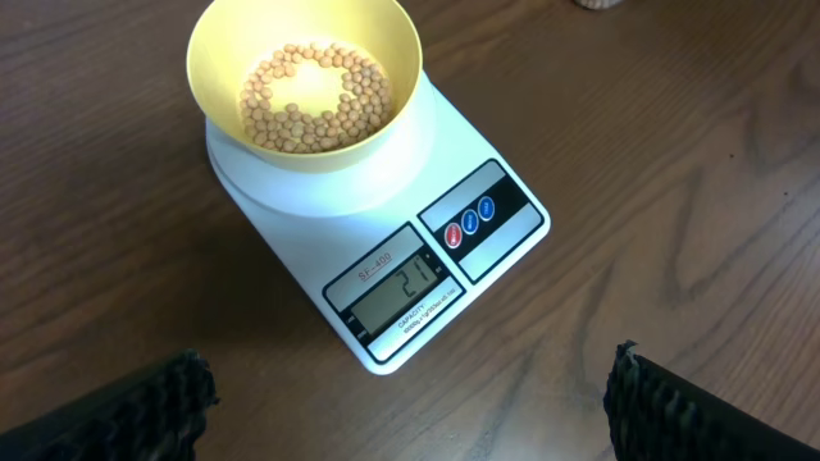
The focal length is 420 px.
[request] left or right of the gripper, the bowl located at (213, 59)? Format: JSON
[reply] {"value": "left"}
[request] Give the straight-line distance between the display located at (400, 290) and the tool tip. In m, please. Format: JSON
[reply] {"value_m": 0.151}
[request] teleop check: sideways distance from claw to the scale located at (500, 167), in m? Format: JSON Count right as positive.
[reply] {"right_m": 0.058}
